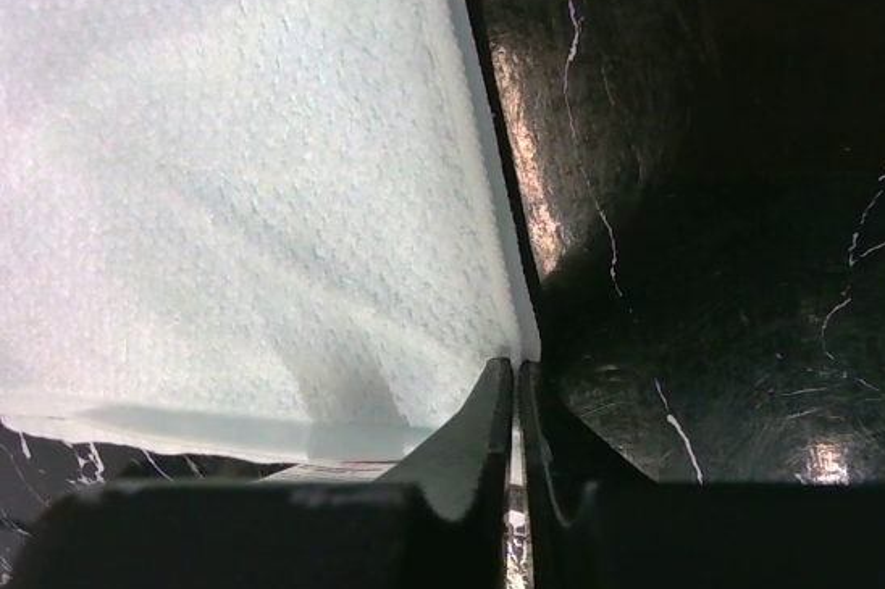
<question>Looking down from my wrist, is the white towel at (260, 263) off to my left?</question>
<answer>yes</answer>
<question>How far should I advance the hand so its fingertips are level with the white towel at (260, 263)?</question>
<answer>26mm</answer>
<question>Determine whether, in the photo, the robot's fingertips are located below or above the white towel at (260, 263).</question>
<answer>below</answer>
